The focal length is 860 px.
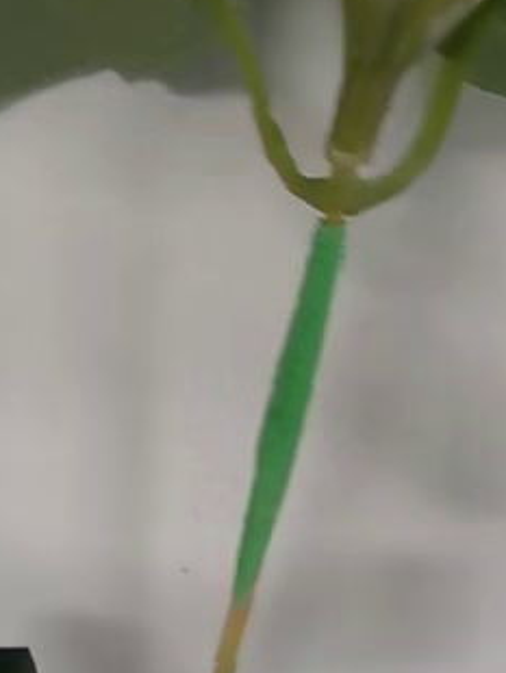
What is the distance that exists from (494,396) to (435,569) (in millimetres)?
28

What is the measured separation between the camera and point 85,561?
12.3 cm

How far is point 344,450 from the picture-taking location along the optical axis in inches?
4.57

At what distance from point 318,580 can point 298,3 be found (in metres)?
0.08

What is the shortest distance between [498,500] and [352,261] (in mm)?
40

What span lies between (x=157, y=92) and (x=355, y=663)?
0.284ft

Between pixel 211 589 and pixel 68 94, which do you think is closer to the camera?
pixel 68 94

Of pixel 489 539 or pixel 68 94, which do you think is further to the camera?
pixel 489 539

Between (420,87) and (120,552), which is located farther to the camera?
(120,552)

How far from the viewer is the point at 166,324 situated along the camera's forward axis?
10.9 centimetres

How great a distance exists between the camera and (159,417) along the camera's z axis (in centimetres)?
11.5

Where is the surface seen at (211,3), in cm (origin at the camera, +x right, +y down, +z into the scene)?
(-0.5, -3.7, 9.2)

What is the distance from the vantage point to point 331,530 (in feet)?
0.40

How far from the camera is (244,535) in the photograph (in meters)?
0.12

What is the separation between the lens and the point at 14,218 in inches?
4.11

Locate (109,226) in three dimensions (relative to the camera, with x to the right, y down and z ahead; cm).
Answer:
(-1.7, -1.4, 10.5)

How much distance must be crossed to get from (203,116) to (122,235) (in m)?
0.02

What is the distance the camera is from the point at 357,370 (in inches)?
4.39

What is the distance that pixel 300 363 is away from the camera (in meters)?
0.11

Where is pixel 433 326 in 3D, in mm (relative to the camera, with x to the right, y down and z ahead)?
(23, -1, 109)

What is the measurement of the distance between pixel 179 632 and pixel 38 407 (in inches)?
1.58
